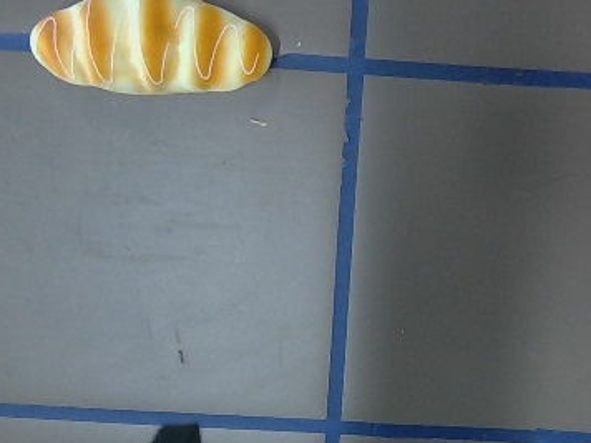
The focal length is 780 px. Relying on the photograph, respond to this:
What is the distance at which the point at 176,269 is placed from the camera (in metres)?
0.502

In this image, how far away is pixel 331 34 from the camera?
467mm

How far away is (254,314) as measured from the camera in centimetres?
50.3

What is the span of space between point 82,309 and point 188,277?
7.2 centimetres

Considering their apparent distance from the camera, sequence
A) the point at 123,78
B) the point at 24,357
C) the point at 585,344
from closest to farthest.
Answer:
the point at 123,78 < the point at 585,344 < the point at 24,357

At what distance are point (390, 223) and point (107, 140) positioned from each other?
181mm

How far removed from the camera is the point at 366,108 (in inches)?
18.61

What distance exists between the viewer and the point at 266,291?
19.65 inches

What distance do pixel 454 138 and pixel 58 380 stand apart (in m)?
0.299

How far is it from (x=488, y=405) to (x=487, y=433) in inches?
0.80

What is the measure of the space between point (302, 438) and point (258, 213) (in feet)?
0.507

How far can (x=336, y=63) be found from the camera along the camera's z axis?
469 mm

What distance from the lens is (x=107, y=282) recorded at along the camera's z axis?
0.507m

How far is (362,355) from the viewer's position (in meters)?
0.502

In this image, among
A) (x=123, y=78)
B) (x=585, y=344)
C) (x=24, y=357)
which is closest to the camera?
(x=123, y=78)

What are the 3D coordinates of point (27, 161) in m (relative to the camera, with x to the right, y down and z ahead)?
(-0.163, -0.036, 0.497)

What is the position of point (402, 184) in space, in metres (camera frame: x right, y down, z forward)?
(0.066, -0.023, 0.479)

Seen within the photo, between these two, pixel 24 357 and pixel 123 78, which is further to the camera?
pixel 24 357

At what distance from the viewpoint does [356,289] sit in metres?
0.494

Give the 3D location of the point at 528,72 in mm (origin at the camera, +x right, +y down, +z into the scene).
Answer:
(140, -90, 460)

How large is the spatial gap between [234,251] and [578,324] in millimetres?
226

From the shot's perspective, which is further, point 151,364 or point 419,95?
point 151,364

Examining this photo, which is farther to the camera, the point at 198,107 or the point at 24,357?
the point at 24,357
